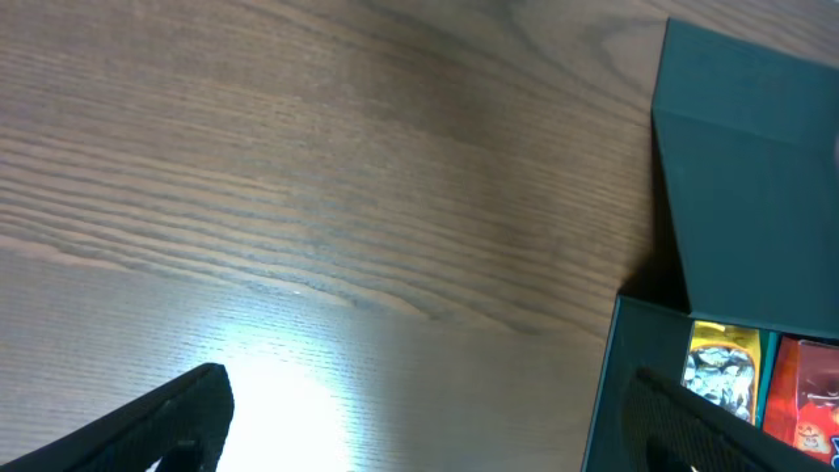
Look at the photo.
Query: To set a sponge in the same half of the image as the lid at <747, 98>, should the robot put it in the left or right half?
Result: right
Query: If a rail moved the gripper sideways until it reached the lid, would it carry the gripper left or right in the camera image?
Result: right
Query: Is there more horizontal room between the biscuit-stick box at <802, 404> and the right edge of the photo than between it and the left edge?
Result: no
